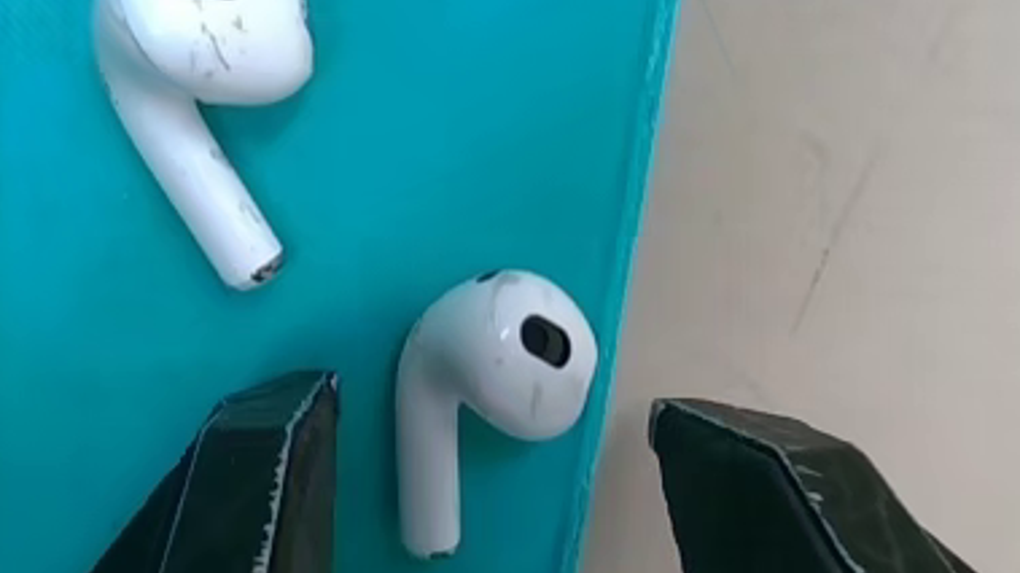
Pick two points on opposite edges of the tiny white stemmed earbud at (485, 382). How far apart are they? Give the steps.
True size ≈ 2.4 cm
Endpoints: (398, 474), (568, 297)
Size in the image = √((568 − 398)² + (474 − 297)²) = 245 px
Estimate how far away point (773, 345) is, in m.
0.109
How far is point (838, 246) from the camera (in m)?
0.107
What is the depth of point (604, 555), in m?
0.112
